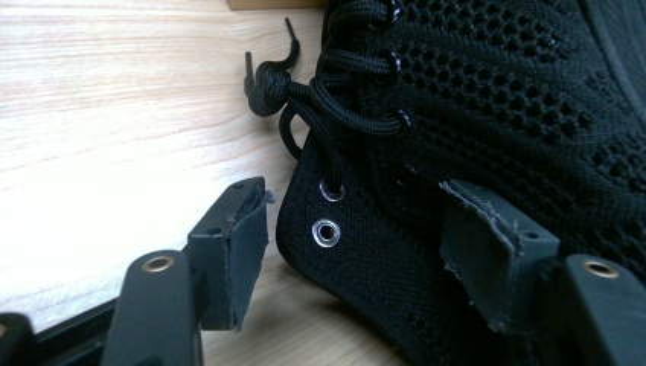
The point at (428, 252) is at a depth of 0.100 m.
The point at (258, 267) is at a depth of 0.091 m.
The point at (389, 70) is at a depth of 0.095 m.
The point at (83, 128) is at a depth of 0.133 m.
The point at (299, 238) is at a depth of 0.098 m.
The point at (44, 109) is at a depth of 0.133 m.
